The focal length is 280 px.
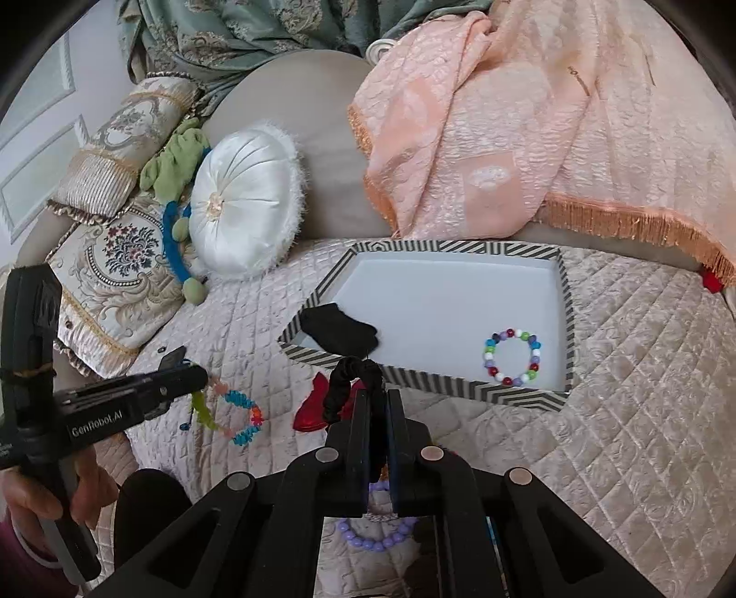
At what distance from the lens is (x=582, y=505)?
0.478ft

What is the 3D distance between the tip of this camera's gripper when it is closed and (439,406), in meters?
0.154

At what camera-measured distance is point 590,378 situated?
221mm

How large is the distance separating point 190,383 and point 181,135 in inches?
36.65

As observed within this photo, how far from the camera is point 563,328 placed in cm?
26.0

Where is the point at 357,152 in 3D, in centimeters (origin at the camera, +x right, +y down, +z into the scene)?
(-2.5, -34.7, 49.0)

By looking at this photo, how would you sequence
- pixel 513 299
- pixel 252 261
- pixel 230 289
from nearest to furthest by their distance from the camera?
1. pixel 513 299
2. pixel 252 261
3. pixel 230 289

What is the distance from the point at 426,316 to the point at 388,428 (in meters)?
0.266

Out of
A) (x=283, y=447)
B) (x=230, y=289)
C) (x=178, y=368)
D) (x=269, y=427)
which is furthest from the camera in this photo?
(x=230, y=289)

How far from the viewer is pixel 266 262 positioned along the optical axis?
1.839 feet

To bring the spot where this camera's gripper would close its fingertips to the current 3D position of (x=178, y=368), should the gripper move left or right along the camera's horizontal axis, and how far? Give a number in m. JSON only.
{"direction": "left", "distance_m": 0.139}

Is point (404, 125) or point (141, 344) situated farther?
point (141, 344)

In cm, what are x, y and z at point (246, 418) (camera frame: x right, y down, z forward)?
(-15.2, 11.3, 31.4)

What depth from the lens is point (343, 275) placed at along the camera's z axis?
453mm

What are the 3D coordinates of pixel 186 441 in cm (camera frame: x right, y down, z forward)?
(-25.5, 16.0, 31.0)

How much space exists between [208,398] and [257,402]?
98mm

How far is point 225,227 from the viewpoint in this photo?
54.3cm

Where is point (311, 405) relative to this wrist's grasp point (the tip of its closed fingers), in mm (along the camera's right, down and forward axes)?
(-64, 47, 159)

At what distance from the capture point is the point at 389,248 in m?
0.450

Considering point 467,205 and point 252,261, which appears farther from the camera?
point 252,261

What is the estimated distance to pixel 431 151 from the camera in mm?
382

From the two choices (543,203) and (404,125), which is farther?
(404,125)

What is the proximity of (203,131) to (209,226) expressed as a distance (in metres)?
0.436

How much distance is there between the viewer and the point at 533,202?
340 mm

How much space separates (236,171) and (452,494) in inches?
25.64

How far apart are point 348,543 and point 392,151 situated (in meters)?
0.520

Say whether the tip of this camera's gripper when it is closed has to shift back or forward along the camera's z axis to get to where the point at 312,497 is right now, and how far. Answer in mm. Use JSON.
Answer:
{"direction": "back", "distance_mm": 69}
